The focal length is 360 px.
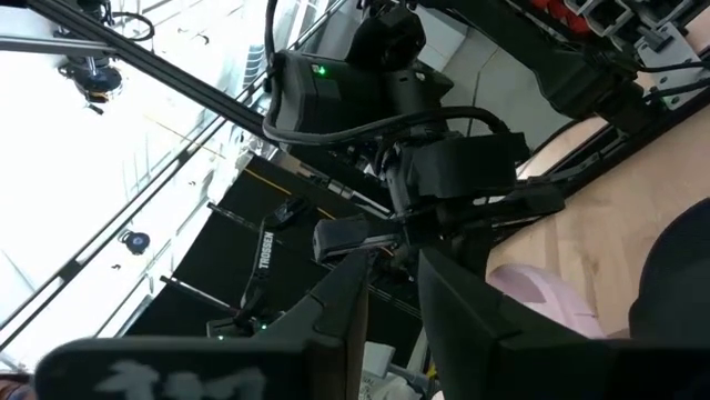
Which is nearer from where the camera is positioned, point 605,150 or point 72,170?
point 605,150

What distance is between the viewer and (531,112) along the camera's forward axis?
9.442ft

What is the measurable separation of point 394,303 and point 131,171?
268.1 centimetres

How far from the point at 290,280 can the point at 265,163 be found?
835 millimetres

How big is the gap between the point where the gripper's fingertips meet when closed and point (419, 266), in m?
0.012

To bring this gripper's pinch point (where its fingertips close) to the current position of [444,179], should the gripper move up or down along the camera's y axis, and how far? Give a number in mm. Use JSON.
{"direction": "up", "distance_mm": 32}

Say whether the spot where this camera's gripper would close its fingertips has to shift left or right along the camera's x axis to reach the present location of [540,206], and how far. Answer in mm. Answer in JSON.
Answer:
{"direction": "right", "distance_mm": 125}

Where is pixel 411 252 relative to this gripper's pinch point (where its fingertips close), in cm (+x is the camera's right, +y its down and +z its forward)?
(2.7, 1.6, 13.2)

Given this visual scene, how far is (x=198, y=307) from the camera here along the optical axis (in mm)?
2105

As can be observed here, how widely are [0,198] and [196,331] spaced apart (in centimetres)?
163.6

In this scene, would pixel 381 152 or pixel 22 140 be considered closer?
pixel 381 152

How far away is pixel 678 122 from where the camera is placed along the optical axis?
46.7 cm

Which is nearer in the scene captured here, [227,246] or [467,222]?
[467,222]

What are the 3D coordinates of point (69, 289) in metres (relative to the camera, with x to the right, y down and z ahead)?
(-1.819, 0.557, 2.263)

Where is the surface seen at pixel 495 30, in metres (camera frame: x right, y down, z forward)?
(0.190, -0.232, 0.485)

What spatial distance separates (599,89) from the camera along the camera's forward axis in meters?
0.465

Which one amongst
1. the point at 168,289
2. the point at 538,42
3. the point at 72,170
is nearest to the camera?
the point at 538,42

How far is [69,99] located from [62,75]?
0.187 meters

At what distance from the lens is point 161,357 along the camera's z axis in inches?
1.39

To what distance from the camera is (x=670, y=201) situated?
42.2 cm

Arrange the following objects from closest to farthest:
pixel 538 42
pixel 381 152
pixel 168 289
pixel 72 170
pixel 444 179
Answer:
1. pixel 444 179
2. pixel 381 152
3. pixel 538 42
4. pixel 168 289
5. pixel 72 170

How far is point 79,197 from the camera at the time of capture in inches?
114.71

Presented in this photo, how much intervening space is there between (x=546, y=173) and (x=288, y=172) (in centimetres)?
210.8

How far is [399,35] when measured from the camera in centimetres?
28.9

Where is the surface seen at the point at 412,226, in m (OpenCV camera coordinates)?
(0.039, 0.017, 0.248)

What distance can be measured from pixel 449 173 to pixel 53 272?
273.0cm

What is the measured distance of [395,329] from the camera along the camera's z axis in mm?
2594
